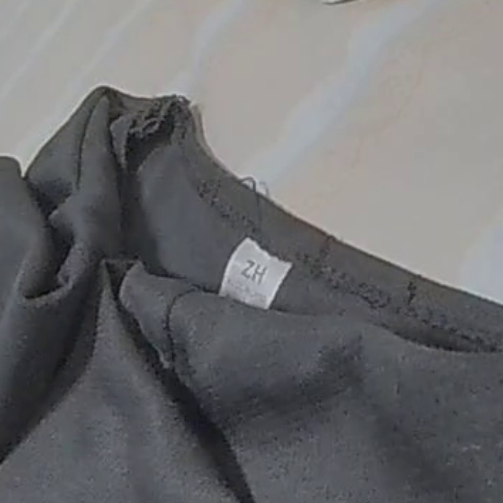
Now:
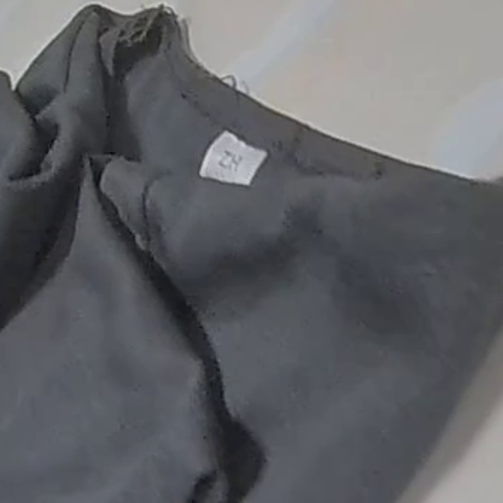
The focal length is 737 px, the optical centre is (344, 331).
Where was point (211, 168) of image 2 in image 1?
[233, 279]
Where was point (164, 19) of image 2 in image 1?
[177, 107]
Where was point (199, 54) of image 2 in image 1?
[215, 149]
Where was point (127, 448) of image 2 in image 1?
out of view
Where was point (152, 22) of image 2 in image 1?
[165, 110]
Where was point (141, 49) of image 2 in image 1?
[154, 138]
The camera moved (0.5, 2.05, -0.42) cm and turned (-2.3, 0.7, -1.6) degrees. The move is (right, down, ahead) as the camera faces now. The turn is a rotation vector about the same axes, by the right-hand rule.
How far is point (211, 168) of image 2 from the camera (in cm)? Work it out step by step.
Match in image 1: (233, 279)
Lens distortion: small
With the camera's turn undone = (233, 279) rotated by (2.3, -0.7, 1.6) degrees = (225, 246)
Shift in y = 246 − 168 = 78 px
Pixels from centre = 246 − 331 = -85 px
Depth = (focal length × move down − pixels from centre × move ahead) ÷ shift = (737 × 2.05 − (-85) × (-0.42)) ÷ 78 = (1510.85 − 35.7) ÷ 78 = 1475.15 ÷ 78 = 18.9 cm
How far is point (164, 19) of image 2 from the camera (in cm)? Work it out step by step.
Match in image 1: (177, 107)
Lens distortion: too large to triangulate
Estimated depth ≈ 22.9 cm
